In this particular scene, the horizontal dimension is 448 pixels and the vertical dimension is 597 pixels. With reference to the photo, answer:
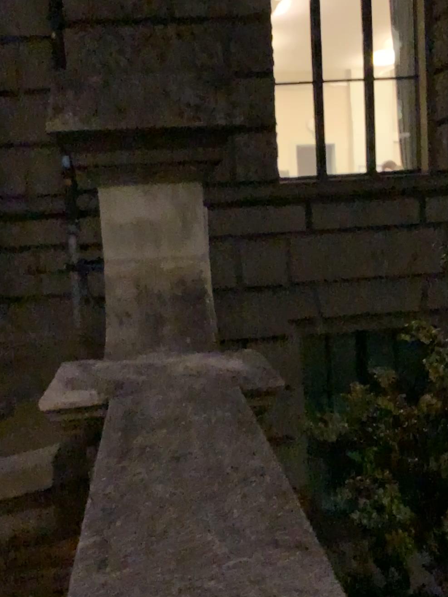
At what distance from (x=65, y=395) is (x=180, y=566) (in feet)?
3.62

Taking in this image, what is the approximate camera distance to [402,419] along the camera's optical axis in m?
2.09

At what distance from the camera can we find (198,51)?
9.92 feet

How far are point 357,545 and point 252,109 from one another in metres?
1.64

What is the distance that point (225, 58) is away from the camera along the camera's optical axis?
2.91m

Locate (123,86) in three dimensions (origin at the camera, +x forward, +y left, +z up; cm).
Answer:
(285, 40, 83)

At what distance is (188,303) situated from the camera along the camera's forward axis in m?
2.72

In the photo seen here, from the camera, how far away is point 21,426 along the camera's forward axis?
2.39 m

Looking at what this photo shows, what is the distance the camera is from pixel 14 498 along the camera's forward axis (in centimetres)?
225

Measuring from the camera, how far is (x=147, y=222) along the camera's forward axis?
9.27 feet

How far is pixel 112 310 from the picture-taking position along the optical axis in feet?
8.89

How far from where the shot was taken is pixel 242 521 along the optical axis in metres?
1.06

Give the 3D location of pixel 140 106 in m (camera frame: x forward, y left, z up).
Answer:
(2.76, 0.32, 0.73)

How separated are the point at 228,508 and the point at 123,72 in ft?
7.43

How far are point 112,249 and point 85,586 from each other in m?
1.97

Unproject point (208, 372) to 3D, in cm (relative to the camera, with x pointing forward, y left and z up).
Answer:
(198, 4, -20)

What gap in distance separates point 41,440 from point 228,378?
0.78 m

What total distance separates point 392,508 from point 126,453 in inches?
35.0
